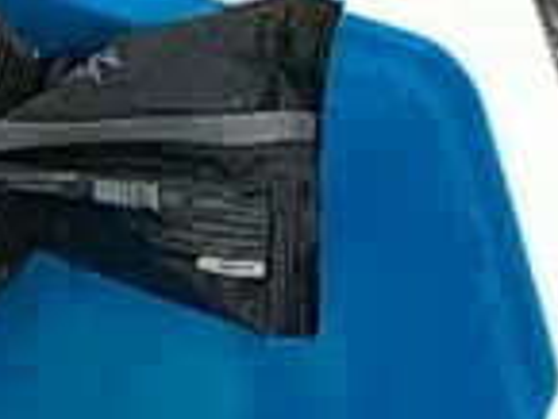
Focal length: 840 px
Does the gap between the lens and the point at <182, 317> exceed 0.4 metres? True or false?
false
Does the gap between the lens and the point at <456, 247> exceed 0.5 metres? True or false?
false
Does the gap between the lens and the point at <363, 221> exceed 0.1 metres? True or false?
true
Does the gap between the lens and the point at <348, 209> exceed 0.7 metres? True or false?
false
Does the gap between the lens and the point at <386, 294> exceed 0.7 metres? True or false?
false
